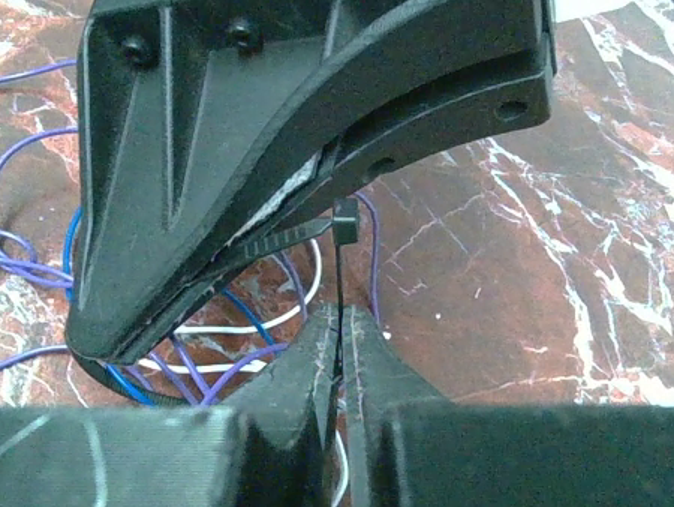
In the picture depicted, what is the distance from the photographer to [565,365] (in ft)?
0.770

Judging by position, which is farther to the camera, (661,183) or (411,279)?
(661,183)

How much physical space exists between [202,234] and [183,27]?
4.7 cm

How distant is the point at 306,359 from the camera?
0.335ft

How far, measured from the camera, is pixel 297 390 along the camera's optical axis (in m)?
0.088

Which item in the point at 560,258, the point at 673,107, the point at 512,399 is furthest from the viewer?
the point at 673,107

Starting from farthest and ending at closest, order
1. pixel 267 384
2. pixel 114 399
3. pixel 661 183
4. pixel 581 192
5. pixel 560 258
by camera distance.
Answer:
pixel 661 183 > pixel 581 192 > pixel 560 258 > pixel 114 399 > pixel 267 384

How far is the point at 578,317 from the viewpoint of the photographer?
251mm

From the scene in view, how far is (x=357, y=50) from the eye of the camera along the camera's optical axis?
0.349 ft

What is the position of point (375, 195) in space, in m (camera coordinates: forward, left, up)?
(0.251, -0.016, 0.025)

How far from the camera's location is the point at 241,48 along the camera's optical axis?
0.129 m

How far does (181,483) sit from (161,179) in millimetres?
110

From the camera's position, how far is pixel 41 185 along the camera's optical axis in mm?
207

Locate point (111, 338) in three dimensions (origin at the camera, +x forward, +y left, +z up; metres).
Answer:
(0.128, 0.049, -0.018)

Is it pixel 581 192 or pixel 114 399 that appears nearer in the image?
pixel 114 399

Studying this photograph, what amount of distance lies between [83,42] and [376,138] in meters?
0.071

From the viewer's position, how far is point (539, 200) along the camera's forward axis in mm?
282

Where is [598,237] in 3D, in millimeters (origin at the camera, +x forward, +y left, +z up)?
(281, -126, 8)

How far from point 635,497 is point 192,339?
176 mm

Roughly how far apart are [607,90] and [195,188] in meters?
0.310

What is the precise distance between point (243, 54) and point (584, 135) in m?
0.248

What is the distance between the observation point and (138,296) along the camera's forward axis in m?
0.127

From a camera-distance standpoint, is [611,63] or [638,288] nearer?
[638,288]
